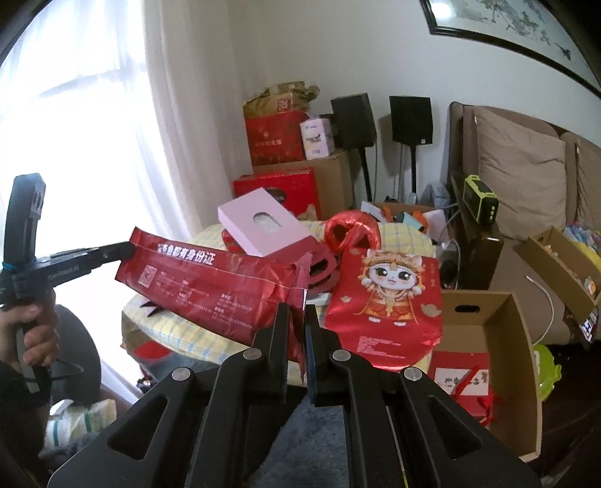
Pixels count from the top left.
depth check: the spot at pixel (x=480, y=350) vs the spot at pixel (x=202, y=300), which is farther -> The spot at pixel (x=480, y=350).
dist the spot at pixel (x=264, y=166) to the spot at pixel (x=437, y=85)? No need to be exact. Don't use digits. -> Ninety-five centimetres.
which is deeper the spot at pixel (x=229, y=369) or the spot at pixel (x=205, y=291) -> The spot at pixel (x=205, y=291).
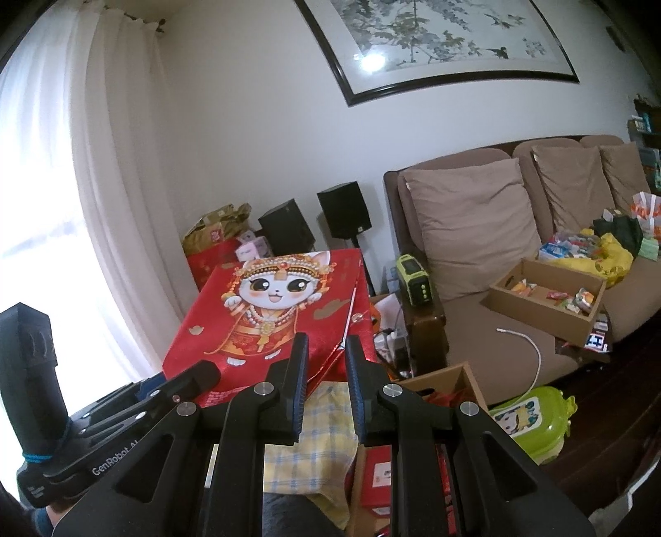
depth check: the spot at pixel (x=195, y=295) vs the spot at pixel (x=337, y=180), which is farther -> The spot at pixel (x=337, y=180).
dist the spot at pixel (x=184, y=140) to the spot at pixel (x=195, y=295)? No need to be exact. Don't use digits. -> Eighty-six centimetres.
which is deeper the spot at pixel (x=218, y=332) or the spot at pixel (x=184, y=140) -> The spot at pixel (x=184, y=140).
